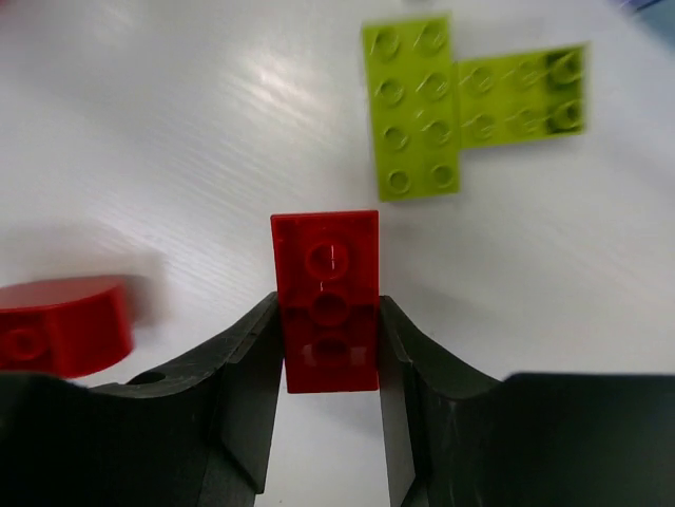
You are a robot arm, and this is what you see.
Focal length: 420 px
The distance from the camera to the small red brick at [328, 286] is 131mm.
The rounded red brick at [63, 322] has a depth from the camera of 154mm.
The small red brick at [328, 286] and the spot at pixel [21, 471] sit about 100mm from each other.
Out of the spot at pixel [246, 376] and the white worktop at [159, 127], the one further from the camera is the white worktop at [159, 127].
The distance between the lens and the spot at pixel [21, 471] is 33mm.
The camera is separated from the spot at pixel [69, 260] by 185mm.
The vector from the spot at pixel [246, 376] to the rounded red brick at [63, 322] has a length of 107mm.
